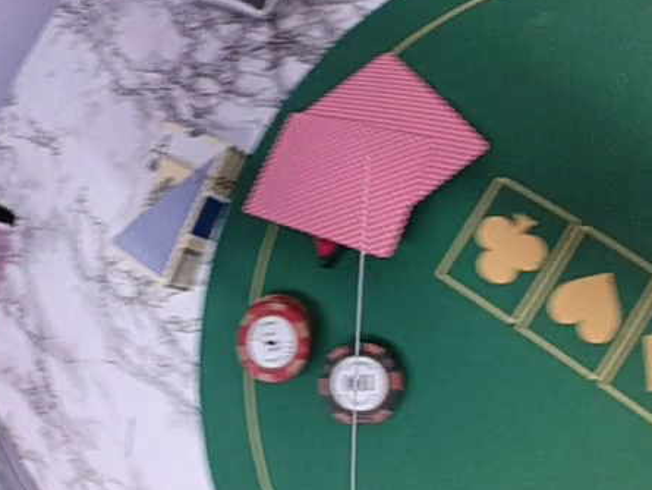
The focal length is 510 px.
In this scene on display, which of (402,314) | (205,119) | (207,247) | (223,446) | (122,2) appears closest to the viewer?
(402,314)

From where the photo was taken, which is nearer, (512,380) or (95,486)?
(512,380)

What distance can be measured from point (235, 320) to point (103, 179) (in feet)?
0.568

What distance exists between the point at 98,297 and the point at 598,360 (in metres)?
0.315

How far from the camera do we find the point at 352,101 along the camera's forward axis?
0.266m

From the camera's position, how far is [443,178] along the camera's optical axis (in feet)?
0.750

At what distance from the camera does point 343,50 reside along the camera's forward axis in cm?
28.4

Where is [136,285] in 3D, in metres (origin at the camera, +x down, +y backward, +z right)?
(0.026, -0.320, -0.126)

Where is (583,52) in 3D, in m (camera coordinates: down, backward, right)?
(-0.099, -0.221, 0.129)

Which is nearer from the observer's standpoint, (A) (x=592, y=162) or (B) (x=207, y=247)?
(A) (x=592, y=162)

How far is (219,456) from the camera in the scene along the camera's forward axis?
26.3 cm

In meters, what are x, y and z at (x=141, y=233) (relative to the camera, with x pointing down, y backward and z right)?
(-0.007, -0.298, -0.114)

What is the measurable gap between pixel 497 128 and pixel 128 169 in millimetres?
255

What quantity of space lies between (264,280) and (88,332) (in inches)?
6.18

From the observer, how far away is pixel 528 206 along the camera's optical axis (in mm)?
220

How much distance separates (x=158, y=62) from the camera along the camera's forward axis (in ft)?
1.186

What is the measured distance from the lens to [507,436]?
7.94 inches

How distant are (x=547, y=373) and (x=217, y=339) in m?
0.176

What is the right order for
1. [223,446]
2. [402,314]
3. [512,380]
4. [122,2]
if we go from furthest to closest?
[122,2] → [223,446] → [402,314] → [512,380]

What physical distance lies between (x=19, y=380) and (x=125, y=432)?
145 millimetres

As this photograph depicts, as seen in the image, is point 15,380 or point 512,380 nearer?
point 512,380

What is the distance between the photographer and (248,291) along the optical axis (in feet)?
0.906

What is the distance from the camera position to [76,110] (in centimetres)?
40.2
